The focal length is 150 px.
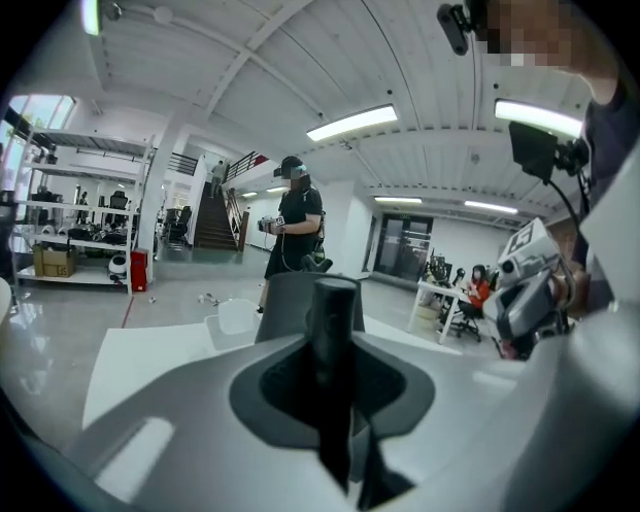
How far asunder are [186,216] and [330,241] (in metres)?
3.979

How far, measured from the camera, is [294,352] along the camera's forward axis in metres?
0.077

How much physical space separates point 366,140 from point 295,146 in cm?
141.5

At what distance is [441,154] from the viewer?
184.4 centimetres

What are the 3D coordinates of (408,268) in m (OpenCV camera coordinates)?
(2.923, 0.414, 4.712)

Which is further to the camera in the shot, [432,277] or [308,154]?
[308,154]

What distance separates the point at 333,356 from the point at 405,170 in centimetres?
361.3

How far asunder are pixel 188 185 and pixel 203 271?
17.237 ft

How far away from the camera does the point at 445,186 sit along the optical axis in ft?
8.958

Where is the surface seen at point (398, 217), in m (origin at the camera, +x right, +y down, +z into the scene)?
(2.659, -1.302, 4.872)

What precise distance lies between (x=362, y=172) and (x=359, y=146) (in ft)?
3.733

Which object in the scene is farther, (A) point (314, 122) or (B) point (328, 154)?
(B) point (328, 154)

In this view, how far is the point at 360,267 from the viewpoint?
4.687 metres

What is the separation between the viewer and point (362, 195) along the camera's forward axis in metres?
3.903

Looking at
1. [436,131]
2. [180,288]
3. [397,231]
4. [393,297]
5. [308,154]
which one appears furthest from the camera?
[397,231]

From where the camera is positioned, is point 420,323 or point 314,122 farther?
point 420,323

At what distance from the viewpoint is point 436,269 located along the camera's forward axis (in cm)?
184.5

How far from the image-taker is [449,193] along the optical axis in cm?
277.1

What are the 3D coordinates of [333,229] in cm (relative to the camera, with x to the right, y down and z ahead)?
(33.6, -67.5, 385.9)

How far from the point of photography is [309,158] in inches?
109.66

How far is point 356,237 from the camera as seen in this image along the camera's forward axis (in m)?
4.122

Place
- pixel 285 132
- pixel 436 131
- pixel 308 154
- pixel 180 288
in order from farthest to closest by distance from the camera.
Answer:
pixel 308 154, pixel 285 132, pixel 180 288, pixel 436 131

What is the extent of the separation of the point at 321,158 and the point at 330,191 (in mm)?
1259
